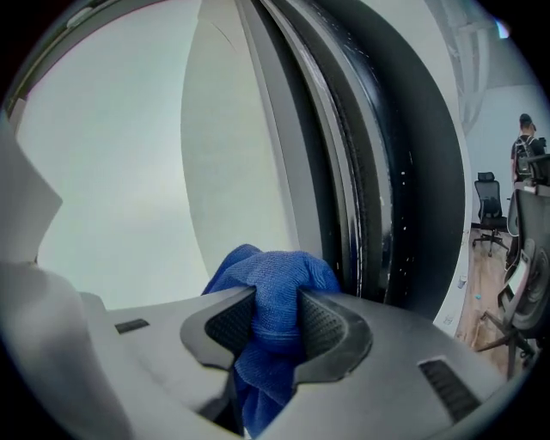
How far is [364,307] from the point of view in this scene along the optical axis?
0.182 feet

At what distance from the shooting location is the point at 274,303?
0.09 metres

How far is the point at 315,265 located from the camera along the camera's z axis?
100 mm

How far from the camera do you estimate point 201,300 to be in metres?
0.07

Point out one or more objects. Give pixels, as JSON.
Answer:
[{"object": "cloth", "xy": [271, 270]}]

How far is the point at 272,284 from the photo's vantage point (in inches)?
3.73

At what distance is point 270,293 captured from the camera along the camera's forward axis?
94mm
